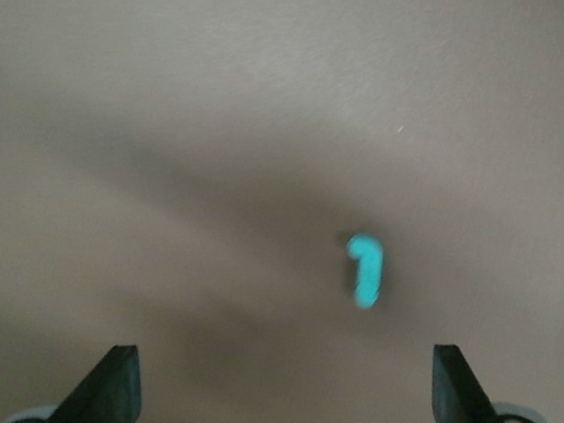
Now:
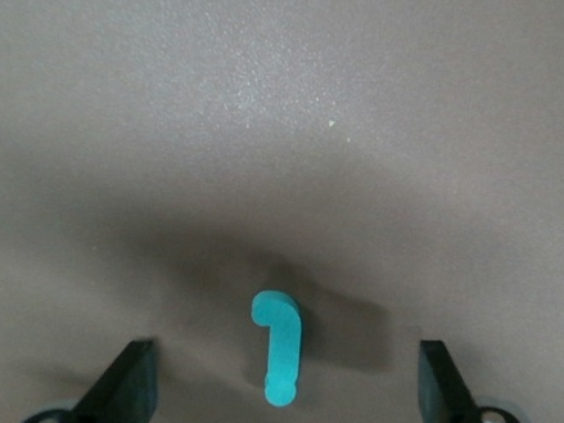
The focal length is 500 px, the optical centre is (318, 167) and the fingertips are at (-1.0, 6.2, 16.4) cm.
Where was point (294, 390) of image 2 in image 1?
[375, 298]
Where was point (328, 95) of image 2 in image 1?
[398, 110]
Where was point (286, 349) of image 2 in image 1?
[370, 273]
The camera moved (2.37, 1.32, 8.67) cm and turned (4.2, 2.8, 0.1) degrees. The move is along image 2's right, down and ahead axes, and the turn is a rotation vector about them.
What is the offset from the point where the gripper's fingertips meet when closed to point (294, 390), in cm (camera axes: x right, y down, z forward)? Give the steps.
In image 1: (375, 298)
Lens distortion: small
Without the rotation = (375, 298) rotated by (-4.2, -2.8, -0.1) degrees = (352, 337)
Parallax in x = 352 - 294 = 58 px
Pixels from centre = 352 - 318 = 34 px
Depth = (focal length · move right - pixels from centre · move ahead) / parallax = (500 · 2.37 - 34 · 8.67) / 58 = (1185 - 294.78) / 58 = 890.22 / 58 = 15.3 cm
Right of the camera = (x - centre x) · depth / focal length = (294 - 318) · 15.3 / 500 = -0.7 cm
Down from the camera = (y - centre y) · depth / focal length = (390 - 167) · 15.3 / 500 = 6.8 cm
Offset = (right, down, depth) - fingertips = (-0.7, 6.8, 15.3) - (-1.0, 6.2, 16.4) = (0.3, 0.6, -1.1) cm
Would closing now pinch that exact spot? yes
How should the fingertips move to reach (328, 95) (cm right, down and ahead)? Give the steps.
In image 1: (398, 110)
Lens distortion: small
Without the rotation = (398, 110) rotated by (-4.2, -2.8, -0.1) degrees = (373, 147)
Parallax in y = 147 - 95 = 52 px
Pixels from centre = 147 - 167 = -20 px
Depth = (focal length · move down - pixels from centre · move ahead) / parallax = (500 · 1.32 - (-20) · 8.67) / 52 = (660 - (-173.4)) / 52 = 833.4 / 52 = 16.0 cm
Right of the camera = (x - centre x) · depth / focal length = (328 - 318) · 16.0 / 500 = 0.3 cm
Down from the camera = (y - centre y) · depth / focal length = (95 - 167) · 16.0 / 500 = -2.3 cm
Offset = (right, down, depth) - fingertips = (0.3, -2.3, 16.0) - (-1.0, 6.2, 16.4) = (1.3, -8.5, -0.4) cm
Would closing now pinch that exact spot? no
